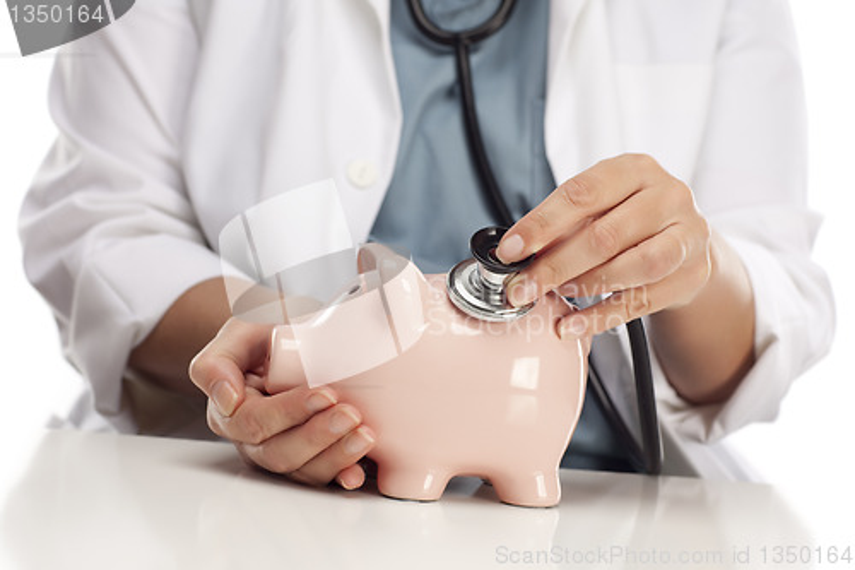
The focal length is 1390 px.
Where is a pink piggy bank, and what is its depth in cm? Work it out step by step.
Location: (442, 382)
Edges: (277, 327), (568, 440)
Apparent size = √((568 − 277)² + (440 − 327)²) = 312 px
True size ≈ 15.6 cm
Distance = focal length × true size / apparent size = 1390 × 15.6 / 312 = 69.5 cm
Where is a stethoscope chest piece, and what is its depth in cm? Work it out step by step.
Location: (486, 279)
Edges: (481, 230), (489, 320)
Apparent size = √((489 − 481)² + (320 − 230)²) = 90 px
True size ≈ 4.5 cm
Distance = focal length × true size / apparent size = 1390 × 4.5 / 90 = 69.5 cm
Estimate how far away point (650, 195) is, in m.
0.703
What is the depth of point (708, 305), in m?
0.889
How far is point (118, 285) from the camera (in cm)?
94.2
